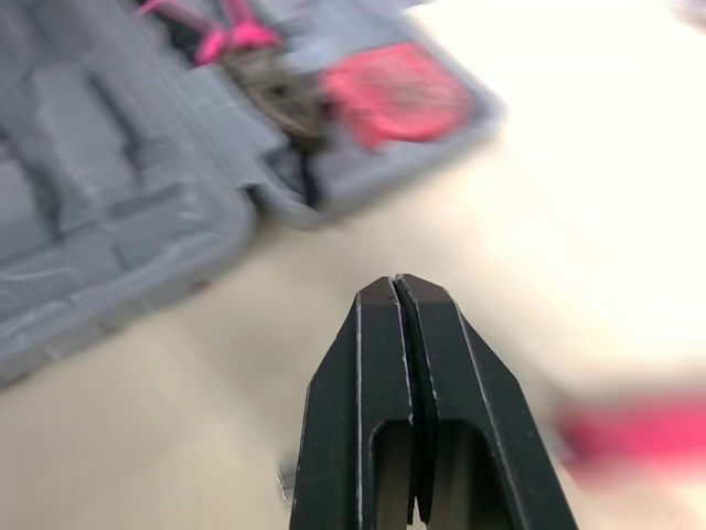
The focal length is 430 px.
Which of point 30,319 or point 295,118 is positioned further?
point 295,118

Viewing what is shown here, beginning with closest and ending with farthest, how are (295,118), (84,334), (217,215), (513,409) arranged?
1. (513,409)
2. (84,334)
3. (217,215)
4. (295,118)

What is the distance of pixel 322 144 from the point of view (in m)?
0.166

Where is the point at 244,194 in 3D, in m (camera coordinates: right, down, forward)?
(-0.036, -0.023, 0.146)

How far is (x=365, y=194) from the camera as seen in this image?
0.534 ft

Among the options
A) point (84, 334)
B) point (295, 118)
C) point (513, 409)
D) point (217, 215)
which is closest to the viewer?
point (513, 409)

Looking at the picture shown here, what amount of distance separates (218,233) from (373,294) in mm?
74

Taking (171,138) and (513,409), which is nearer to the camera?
(513,409)

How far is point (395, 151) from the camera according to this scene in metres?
0.171

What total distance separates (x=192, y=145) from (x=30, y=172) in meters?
0.051

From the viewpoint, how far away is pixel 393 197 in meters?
0.176

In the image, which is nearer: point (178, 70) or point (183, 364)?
point (183, 364)

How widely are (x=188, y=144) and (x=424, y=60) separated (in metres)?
0.114

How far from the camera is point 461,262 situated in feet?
0.545

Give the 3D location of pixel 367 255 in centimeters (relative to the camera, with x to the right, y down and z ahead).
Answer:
(0.6, -0.3, 15.9)

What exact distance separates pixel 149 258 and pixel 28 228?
0.036 m

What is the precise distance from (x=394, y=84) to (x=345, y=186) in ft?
0.192

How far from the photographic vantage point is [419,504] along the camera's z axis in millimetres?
64

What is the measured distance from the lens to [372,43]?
0.212 meters

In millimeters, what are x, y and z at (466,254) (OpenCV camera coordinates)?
(44, -3, 168)

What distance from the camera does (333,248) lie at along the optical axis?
0.516 feet

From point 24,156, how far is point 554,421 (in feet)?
0.633

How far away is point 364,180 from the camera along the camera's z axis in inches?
6.46
